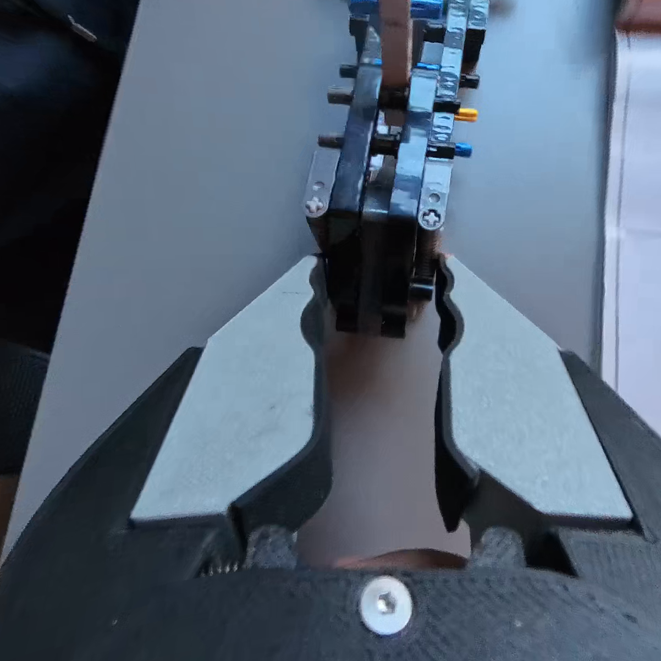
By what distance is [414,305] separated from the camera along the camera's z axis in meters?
0.159

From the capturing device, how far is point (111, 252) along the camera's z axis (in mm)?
202

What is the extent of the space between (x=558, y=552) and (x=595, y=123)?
0.612 ft

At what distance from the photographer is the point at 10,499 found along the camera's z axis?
283 millimetres

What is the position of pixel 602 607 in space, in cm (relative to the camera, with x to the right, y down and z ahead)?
(3.1, 3.1, 4.9)

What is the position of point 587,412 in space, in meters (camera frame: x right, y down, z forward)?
(0.046, 0.014, 0.075)

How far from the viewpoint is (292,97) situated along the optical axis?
0.200m

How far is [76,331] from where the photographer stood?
0.651 ft

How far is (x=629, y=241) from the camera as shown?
162mm

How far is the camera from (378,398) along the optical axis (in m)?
0.173

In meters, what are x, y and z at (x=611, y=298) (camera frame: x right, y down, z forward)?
(0.111, -0.013, 0.162)

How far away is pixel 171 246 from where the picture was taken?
0.649 ft

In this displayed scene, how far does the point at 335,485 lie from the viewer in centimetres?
17.1
